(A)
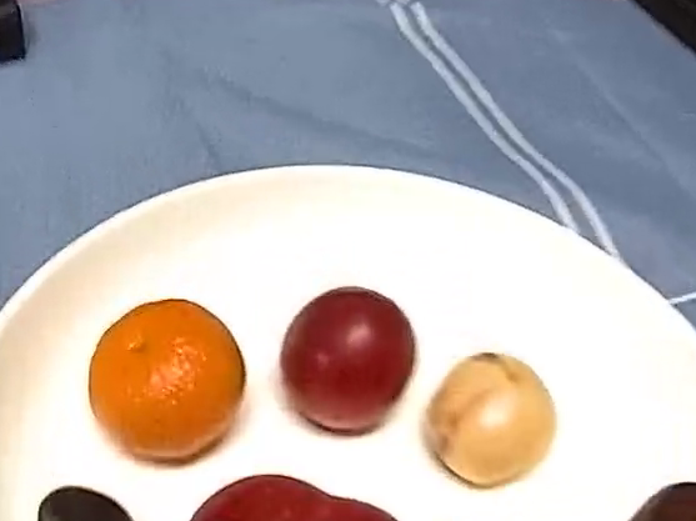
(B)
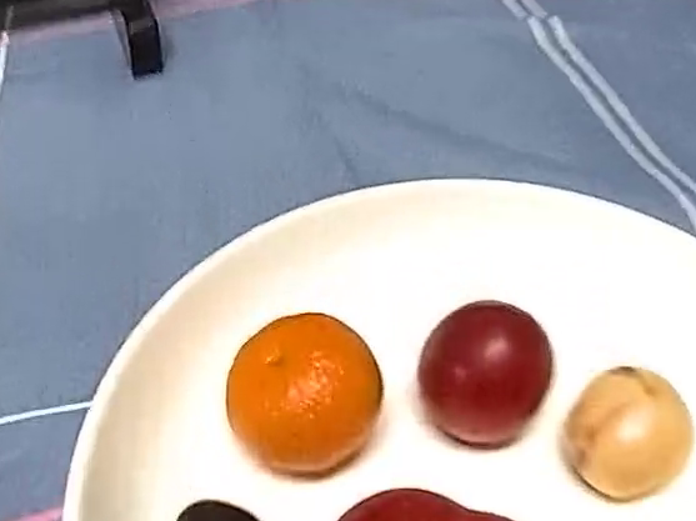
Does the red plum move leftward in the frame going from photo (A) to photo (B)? no
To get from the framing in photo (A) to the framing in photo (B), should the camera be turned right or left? left
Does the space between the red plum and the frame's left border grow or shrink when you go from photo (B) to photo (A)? shrink
